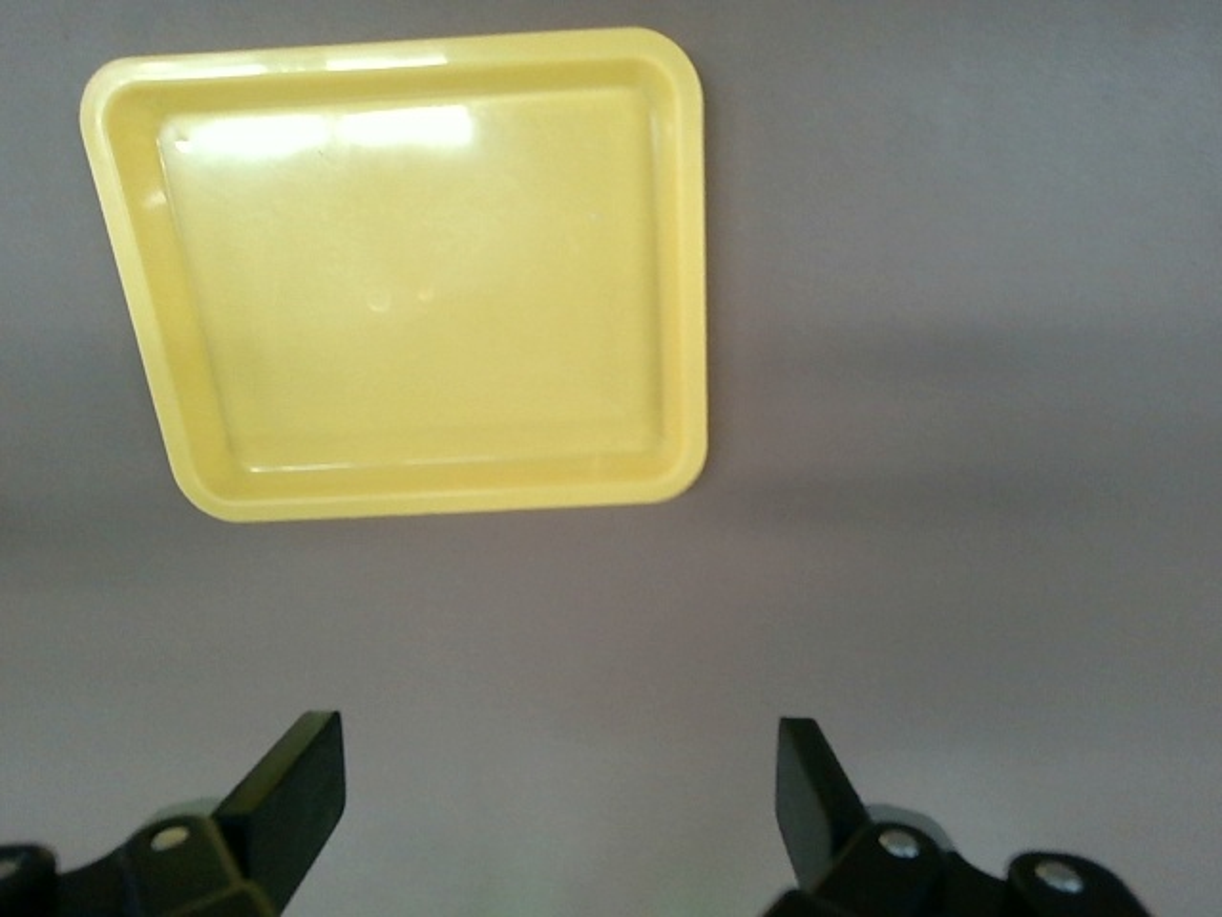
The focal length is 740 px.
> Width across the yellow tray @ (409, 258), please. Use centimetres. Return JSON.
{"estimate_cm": 33.2}
